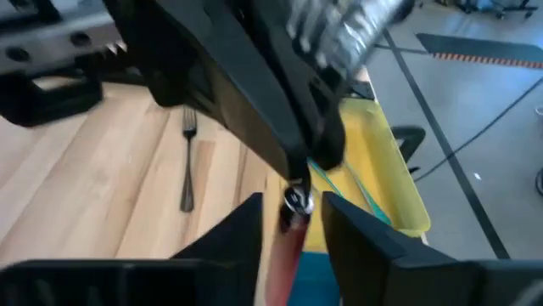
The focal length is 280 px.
Query: How far does the grey fork sit to either side of the jaws? In centimeters, please.
Result: 15.3 to the left
Query: How far from the camera would you say the grey fork is? In centimeters, please. Just the number.
Result: 48.5
Query: Along the approach axis only, how far from the fingertips to the yellow tray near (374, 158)? In centimeters, please. Just the number.
Result: 35.5
Query: How far should you strafe to line up with the yellow tray? In centimeters, please.
Result: 17.3 to the right
